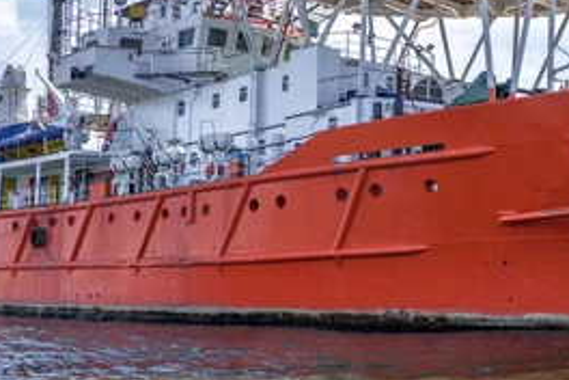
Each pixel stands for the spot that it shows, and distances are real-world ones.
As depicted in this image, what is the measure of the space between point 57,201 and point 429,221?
1471 cm

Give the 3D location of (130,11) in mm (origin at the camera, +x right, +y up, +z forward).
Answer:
(-4574, 5277, 28772)

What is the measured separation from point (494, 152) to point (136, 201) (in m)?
10.0

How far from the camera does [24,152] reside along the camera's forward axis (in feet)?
99.7

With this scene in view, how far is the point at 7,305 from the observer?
27552mm

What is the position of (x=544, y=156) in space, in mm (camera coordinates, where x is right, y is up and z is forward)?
(4154, 536, 15540)

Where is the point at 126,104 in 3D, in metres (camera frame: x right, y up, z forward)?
(-4.66, 2.52, 28.78)

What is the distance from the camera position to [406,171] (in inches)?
679

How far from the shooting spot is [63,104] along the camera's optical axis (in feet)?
97.2

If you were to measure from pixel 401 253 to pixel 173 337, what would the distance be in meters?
4.50

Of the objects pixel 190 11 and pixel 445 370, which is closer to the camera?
pixel 445 370

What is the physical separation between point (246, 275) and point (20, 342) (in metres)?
4.50

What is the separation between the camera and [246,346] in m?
16.0

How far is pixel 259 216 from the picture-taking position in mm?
19841

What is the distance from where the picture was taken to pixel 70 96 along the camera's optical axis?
110ft

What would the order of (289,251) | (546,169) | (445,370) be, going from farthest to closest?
(289,251), (546,169), (445,370)

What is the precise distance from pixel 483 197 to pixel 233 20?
13001 millimetres

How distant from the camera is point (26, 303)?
88.0 ft

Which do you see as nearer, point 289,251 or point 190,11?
point 289,251

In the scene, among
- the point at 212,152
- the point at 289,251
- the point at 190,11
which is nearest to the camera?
the point at 289,251

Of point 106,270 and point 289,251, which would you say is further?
point 106,270

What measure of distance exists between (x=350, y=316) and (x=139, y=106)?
1213 centimetres

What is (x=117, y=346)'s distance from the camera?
16846 millimetres
